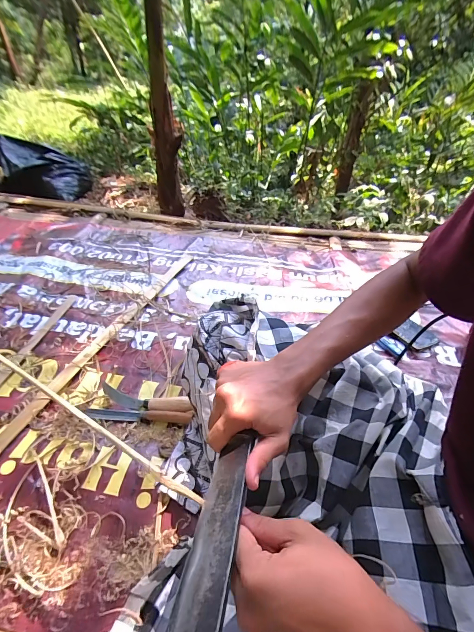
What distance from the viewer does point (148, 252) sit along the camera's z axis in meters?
1.053

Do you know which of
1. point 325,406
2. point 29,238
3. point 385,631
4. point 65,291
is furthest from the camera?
point 29,238

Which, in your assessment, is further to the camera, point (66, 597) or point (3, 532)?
point (3, 532)

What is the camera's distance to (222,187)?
244.9cm

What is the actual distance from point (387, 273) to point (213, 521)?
1.123ft

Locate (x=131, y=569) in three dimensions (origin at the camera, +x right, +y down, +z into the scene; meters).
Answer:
(-0.140, 0.336, 0.427)

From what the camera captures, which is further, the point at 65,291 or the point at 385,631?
the point at 65,291

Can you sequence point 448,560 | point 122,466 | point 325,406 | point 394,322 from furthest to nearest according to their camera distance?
point 122,466
point 325,406
point 394,322
point 448,560

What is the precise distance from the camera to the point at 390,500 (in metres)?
0.342

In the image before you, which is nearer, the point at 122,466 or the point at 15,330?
the point at 122,466

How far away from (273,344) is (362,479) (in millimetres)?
211

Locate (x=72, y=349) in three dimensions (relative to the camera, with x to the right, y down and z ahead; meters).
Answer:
(-0.361, 0.074, 0.704)

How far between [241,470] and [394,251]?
1015 millimetres

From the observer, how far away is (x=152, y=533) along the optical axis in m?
0.457

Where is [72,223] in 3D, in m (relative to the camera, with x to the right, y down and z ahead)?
(-0.623, -0.351, 1.219)

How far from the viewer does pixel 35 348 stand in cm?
70.1

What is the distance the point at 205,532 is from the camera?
24.3 cm

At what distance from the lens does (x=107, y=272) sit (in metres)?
0.950

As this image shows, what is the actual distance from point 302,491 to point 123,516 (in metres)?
0.266

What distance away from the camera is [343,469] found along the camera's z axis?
37.3cm

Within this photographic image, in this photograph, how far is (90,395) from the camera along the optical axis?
24.41 inches

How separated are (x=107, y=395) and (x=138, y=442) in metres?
0.122

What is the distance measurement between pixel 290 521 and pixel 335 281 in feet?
2.436
